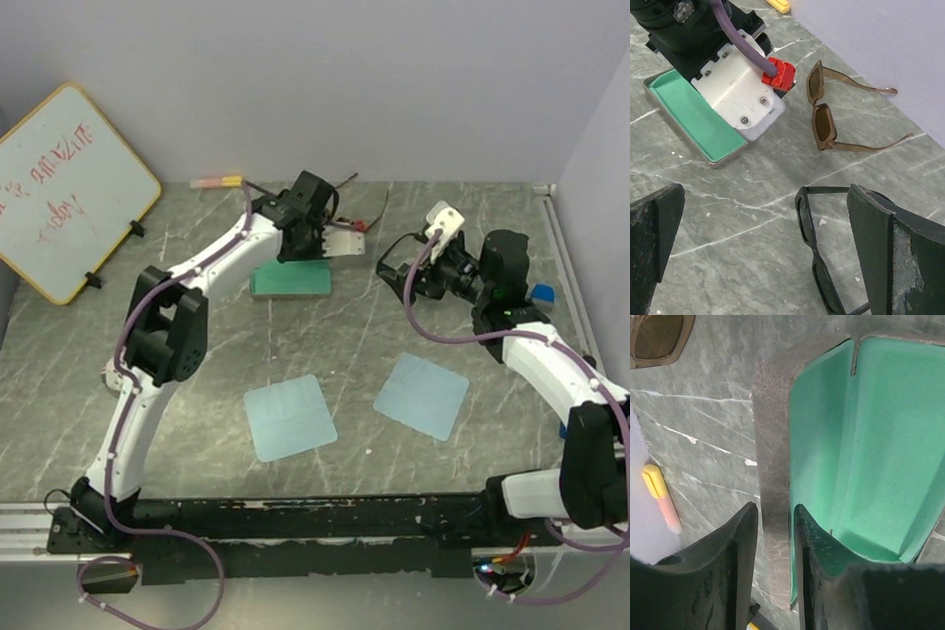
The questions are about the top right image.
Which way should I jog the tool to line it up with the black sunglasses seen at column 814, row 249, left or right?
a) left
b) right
b)
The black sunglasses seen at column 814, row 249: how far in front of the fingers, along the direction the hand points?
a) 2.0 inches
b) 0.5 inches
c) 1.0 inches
a)
